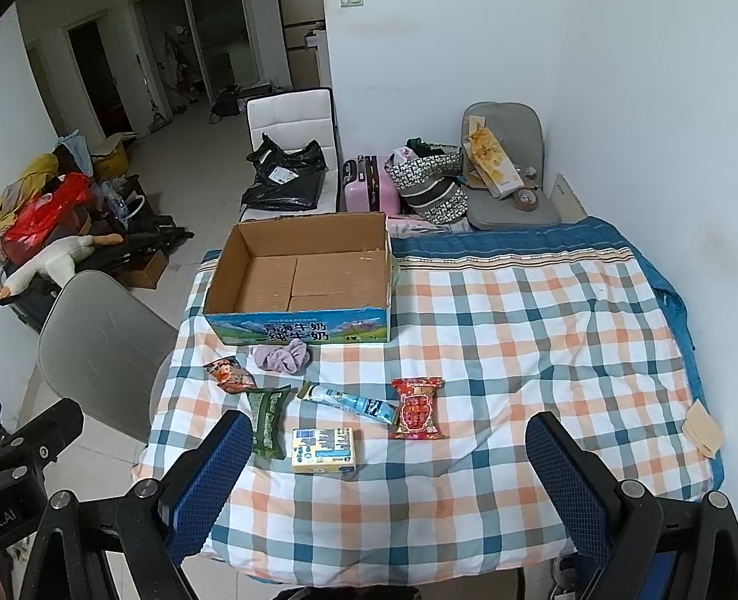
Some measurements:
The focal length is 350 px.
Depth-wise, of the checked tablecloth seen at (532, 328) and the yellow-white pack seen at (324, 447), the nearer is the yellow-white pack.
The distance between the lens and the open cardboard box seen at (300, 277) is 73.7 centimeters.
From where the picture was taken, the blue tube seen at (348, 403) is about 54.1 centimeters away.
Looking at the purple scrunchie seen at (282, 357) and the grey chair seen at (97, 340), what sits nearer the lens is the purple scrunchie.
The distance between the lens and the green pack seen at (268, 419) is 50.4 centimeters.
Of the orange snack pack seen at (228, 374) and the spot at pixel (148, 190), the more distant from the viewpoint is the spot at pixel (148, 190).
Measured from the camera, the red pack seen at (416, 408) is 52.5 centimeters away.
